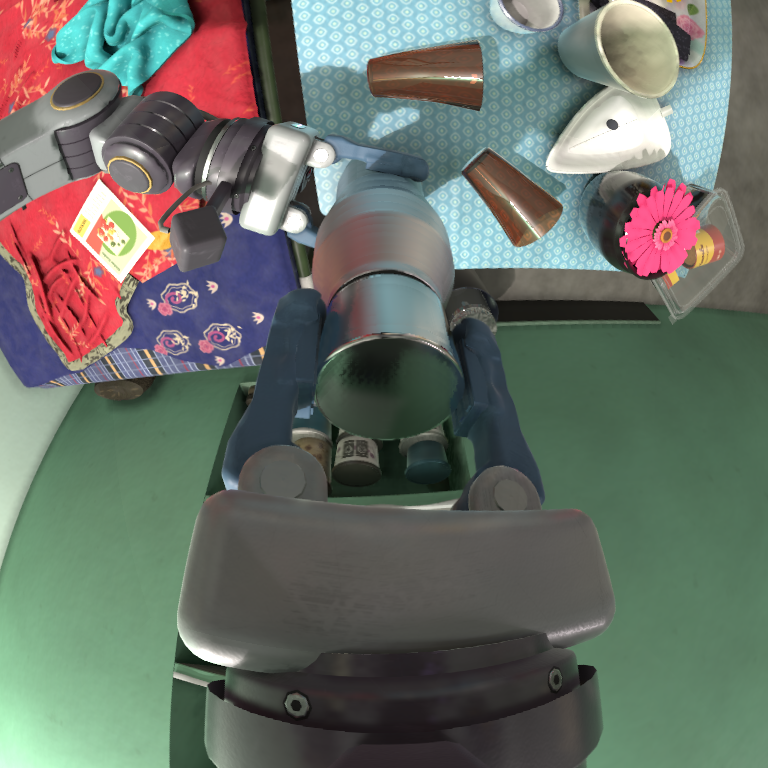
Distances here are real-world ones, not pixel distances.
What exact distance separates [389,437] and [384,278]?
5.2 centimetres

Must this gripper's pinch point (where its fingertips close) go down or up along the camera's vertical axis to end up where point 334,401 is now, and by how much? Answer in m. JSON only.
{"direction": "down", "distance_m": 0.024}

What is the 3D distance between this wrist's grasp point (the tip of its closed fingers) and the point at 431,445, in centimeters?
68.2

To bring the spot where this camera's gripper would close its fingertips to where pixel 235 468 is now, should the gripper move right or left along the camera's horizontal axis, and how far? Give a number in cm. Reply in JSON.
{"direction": "left", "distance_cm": 3.2}

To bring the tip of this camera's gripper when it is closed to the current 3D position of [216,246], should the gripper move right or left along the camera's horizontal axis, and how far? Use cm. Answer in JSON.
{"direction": "left", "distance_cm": 8.2}

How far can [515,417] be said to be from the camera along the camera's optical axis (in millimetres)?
94

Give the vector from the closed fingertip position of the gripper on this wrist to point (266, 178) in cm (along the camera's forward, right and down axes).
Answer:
(5.4, -7.2, -10.5)

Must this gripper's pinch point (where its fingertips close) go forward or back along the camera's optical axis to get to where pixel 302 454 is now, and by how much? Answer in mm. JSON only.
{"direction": "back", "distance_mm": 52}

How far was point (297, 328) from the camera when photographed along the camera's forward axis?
3.86 inches

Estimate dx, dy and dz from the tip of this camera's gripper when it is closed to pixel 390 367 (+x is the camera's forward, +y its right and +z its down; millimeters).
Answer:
(-29, 1, 15)

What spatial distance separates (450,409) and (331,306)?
0.05 metres

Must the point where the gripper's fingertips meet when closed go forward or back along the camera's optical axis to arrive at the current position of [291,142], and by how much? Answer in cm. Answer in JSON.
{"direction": "forward", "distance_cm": 3.9}

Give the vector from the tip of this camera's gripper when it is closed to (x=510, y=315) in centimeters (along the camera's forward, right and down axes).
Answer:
(91.6, 40.2, -19.9)

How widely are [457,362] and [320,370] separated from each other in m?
0.04

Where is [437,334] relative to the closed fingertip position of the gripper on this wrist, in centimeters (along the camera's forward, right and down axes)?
(-2.9, 1.3, 0.6)

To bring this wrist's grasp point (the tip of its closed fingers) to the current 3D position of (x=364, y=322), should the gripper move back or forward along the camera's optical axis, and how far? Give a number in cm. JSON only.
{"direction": "back", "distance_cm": 3.1}

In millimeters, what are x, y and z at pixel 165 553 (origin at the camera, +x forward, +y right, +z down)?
(573, -466, 362)

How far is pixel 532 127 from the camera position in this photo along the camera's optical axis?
24.6 centimetres

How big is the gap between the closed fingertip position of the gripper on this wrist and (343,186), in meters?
0.15

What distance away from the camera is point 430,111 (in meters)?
0.24
